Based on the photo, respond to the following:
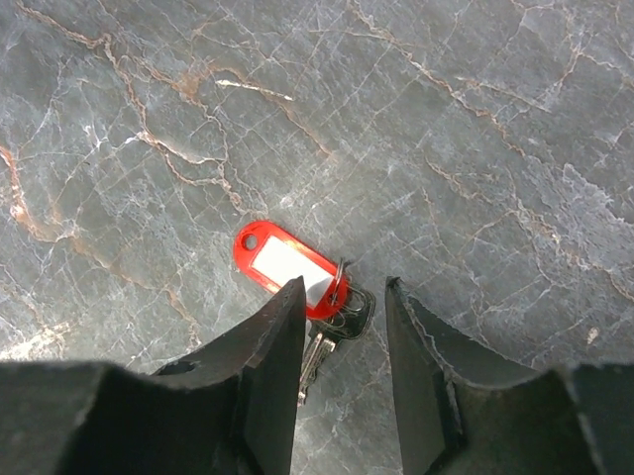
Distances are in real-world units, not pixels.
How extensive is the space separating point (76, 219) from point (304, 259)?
3.94 inches

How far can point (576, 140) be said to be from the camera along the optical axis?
5.73 inches

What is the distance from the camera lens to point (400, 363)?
4.05 inches

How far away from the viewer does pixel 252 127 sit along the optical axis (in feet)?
0.567

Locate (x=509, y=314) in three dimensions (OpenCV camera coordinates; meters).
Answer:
(0.068, 0.027, 0.146)

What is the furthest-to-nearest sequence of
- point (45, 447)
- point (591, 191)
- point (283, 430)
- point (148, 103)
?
point (148, 103) → point (591, 191) → point (283, 430) → point (45, 447)

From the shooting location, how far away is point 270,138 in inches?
6.72

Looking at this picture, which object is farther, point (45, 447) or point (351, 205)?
point (351, 205)

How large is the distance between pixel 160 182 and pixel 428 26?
12.3 cm

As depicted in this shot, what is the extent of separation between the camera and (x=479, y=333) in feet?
0.485

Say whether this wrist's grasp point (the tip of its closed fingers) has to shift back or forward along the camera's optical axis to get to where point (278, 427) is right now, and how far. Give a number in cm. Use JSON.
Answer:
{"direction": "back", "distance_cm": 5.7}

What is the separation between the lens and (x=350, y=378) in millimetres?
157

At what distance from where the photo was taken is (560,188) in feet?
0.478

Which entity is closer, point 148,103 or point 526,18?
point 526,18

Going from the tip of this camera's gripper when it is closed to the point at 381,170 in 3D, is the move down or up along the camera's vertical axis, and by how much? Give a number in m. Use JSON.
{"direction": "up", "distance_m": 0.042}

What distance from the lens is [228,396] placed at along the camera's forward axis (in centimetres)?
5.6

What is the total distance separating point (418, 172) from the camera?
0.157 metres

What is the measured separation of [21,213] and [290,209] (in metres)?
0.120

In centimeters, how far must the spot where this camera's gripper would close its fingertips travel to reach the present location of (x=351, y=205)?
3.2

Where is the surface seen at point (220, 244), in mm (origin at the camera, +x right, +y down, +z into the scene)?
(-38, 3, 172)

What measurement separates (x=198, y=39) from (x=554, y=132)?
145 millimetres

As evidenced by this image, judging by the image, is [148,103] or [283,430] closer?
[283,430]

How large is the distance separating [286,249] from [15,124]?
13.6cm

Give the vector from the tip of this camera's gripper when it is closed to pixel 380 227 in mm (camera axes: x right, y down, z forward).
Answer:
(14, -21, 9)

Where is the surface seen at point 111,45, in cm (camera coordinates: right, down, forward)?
(-8.8, -8.3, 19.0)

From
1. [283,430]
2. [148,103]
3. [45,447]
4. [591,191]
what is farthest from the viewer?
[148,103]

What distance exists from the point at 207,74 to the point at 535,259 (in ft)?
0.482
